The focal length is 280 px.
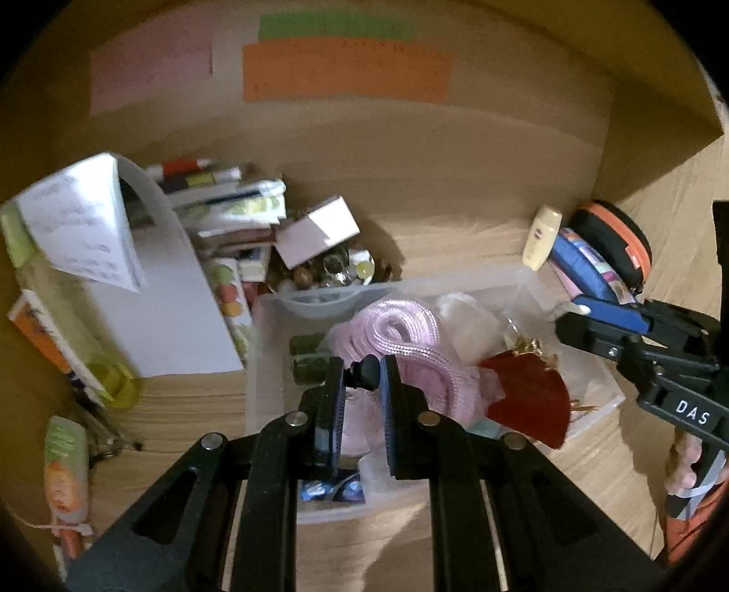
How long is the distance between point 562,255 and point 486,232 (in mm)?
122

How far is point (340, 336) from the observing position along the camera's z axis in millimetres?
187

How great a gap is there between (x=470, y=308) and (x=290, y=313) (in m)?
0.140

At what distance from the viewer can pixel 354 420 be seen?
16.8cm

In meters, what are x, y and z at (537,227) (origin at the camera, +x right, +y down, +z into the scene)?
(0.246, -0.096, 0.336)

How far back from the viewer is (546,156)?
29.4 centimetres

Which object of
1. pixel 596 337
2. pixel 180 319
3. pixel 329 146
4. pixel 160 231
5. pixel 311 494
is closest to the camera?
pixel 596 337

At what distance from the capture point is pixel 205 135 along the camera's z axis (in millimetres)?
204

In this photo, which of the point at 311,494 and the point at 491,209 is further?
the point at 491,209

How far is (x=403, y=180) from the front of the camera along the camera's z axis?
289 mm

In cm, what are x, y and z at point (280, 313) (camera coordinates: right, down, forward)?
(-6.8, 1.5, 21.8)

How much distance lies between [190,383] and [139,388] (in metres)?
0.066

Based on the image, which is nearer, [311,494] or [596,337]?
[596,337]

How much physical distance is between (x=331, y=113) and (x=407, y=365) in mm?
231

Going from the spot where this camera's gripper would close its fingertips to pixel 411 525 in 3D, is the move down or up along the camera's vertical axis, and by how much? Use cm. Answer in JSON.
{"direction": "down", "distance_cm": 12.7}

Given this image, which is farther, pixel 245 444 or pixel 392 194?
pixel 392 194

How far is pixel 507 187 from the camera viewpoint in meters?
0.320

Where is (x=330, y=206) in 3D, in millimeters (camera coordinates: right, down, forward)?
(-29, -73, 223)

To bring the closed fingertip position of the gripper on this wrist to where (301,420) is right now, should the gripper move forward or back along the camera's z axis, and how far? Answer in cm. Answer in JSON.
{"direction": "back", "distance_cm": 5.5}

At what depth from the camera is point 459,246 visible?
1.203 ft

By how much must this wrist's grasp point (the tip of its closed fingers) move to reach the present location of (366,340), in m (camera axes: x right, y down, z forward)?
(0.001, -0.005, 0.046)

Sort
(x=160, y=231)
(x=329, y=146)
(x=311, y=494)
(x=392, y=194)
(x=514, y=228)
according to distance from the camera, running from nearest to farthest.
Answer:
(x=160, y=231), (x=311, y=494), (x=329, y=146), (x=392, y=194), (x=514, y=228)

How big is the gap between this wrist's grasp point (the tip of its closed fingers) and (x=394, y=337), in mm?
50

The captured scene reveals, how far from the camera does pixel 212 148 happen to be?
0.703ft

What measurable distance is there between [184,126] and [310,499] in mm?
334

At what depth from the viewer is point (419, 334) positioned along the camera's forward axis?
0.176 m

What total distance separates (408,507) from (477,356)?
0.123m
